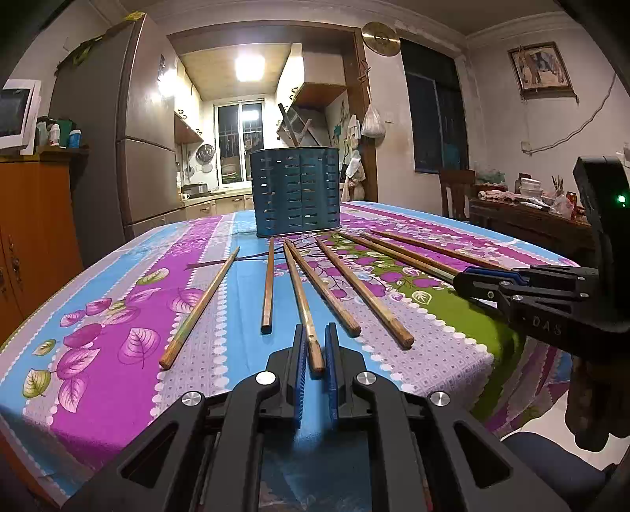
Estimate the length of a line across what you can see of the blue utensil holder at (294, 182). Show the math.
Actual span ≈ 13.9 cm
Opposite edges: (252, 194), (338, 186)
Span in pixels = √((338 - 252)² + (194 - 186)²) = 86 px
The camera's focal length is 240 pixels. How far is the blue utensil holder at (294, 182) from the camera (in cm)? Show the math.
Distance from the camera = focal length · actual span / span in pixels = 240 · 13.9 / 86 = 38.8 cm
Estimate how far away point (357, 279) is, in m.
0.20
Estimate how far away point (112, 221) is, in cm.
69.2
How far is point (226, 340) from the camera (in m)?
0.14
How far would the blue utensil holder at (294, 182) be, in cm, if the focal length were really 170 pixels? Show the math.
Distance from the camera = focal length · actual span / span in pixels = 170 · 13.9 / 86 = 27.5 cm
